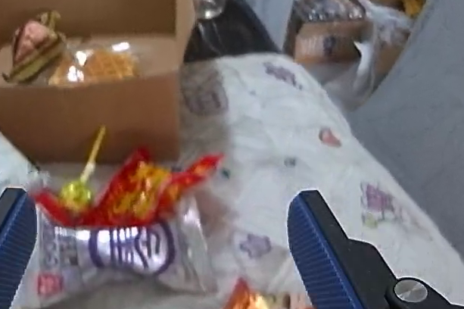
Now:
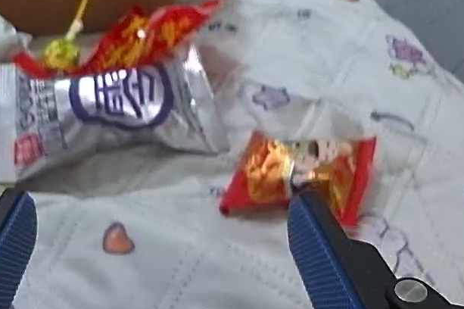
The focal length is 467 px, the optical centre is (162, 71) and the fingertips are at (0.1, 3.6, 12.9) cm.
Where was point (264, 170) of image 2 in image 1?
out of view
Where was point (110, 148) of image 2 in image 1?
[118, 283]
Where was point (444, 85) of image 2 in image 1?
[408, 229]
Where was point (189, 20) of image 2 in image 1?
[190, 180]
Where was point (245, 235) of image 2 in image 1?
out of view
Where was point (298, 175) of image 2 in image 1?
out of view
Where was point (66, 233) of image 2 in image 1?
out of view
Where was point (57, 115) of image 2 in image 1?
[78, 261]
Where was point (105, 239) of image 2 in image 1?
out of view
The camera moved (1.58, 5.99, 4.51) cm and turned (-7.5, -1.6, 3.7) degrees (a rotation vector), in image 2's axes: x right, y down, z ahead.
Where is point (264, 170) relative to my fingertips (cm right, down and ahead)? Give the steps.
Same point in image 1: out of view, so can't triangulate
Estimated depth ~ 20.6 cm
Right of the camera ~ 4.6 cm
Down from the camera ~ 4.5 cm
Offset = (right, down, depth) - fingertips = (4.6, 4.5, 20.6) - (0.1, 3.6, 12.9) = (4.5, 0.9, 7.7) cm
Is that point where the fingertips would close? no
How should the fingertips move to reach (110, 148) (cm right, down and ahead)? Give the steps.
Same point in image 1: (118, 283)
Lens distortion: too large to triangulate
Estimated depth ~ 25.4 cm
Right of the camera = (x - centre x) * depth / focal length = (110 - 162) * 25.4 / 467 = -2.8 cm
Down from the camera = (y - centre y) * depth / focal length = (148 - 71) * 25.4 / 467 = 4.2 cm
Offset = (right, down, depth) - fingertips = (-2.8, 4.2, 25.4) - (0.1, 3.6, 12.9) = (-2.9, 0.6, 12.5) cm
Is that point where the fingertips would close? no
